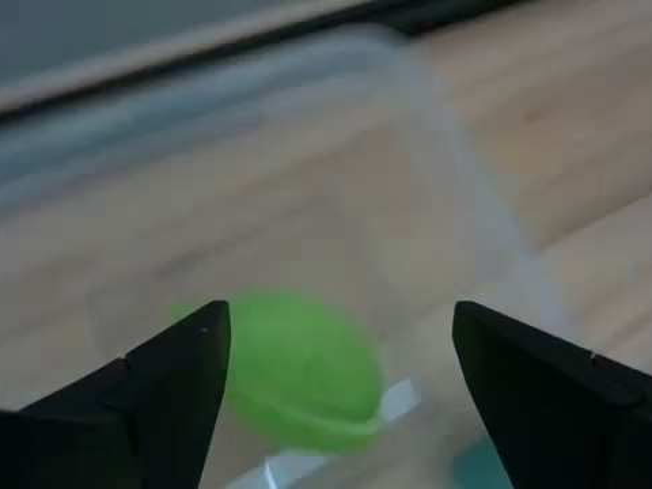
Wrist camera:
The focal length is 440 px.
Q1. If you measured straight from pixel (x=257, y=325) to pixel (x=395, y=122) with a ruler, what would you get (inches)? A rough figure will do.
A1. 5in

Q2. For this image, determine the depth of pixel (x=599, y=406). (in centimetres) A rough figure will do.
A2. 6cm

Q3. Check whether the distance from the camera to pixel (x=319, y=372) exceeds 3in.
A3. Yes

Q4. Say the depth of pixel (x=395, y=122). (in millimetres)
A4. 229mm

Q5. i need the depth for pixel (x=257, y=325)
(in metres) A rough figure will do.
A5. 0.14m

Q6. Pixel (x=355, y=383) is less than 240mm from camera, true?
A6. Yes

